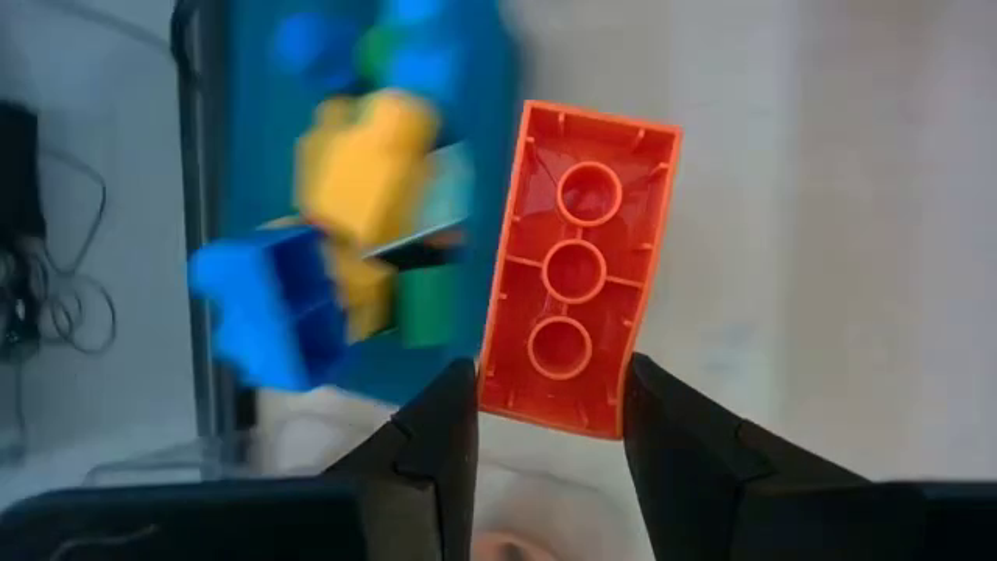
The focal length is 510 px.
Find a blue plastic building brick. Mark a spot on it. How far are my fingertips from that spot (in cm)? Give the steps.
Where the fingertips would meet: pixel (549, 374), depth ≈ 11.0 cm
Blue plastic building brick: pixel (257, 273), depth ≈ 19.0 cm
Forward = object depth - fingertip depth = 19.0 - 11.0 = 8.0 cm
Right of the fingertips ≈ -10.3 cm
Down from the fingertips ≈ -2.4 cm
Straight-line distance = √(forward² + right² + down²) = √(8.0² + (-10.3)² + (-2.4)²) = 13.3 cm
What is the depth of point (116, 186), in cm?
164.8
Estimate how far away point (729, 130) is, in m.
0.214
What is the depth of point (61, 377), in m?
1.858
